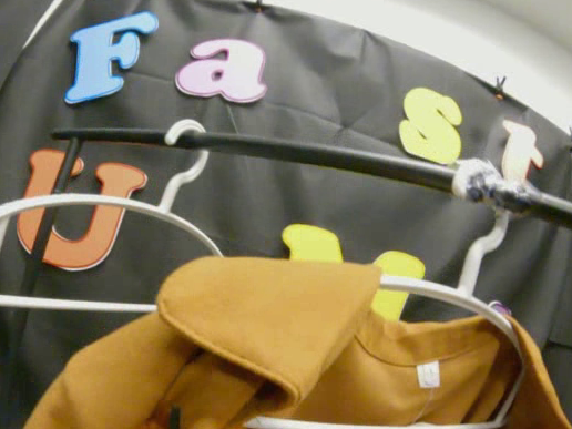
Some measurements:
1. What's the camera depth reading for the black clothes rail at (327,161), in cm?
Roughly 23.2 cm.
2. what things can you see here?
coat, hangers, black rail, colorful letters, dark backdrop
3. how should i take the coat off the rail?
lift its hanger by the hook
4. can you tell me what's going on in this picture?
a mustard-brown coat hangs on a white hanger from a black rail, with another white hanger beside it and colorful letters on a dark sheet behind.
